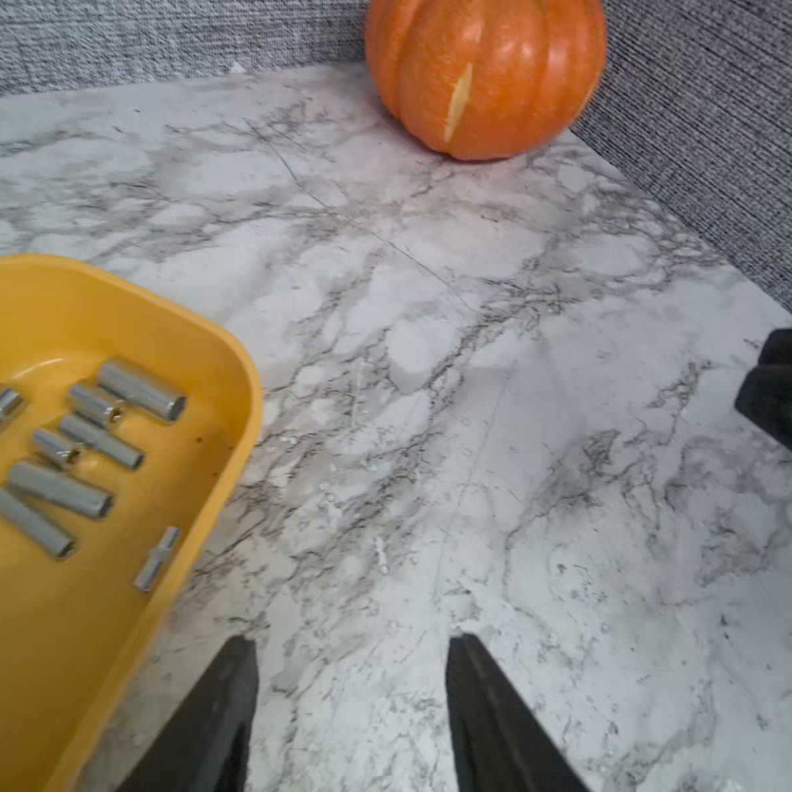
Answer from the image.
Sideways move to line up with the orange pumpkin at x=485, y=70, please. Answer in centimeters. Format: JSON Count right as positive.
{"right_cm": 11.1}

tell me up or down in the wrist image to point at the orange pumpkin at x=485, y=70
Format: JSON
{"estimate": "up"}

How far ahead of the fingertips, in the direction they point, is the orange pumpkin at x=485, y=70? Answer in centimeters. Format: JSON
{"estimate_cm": 35.4}

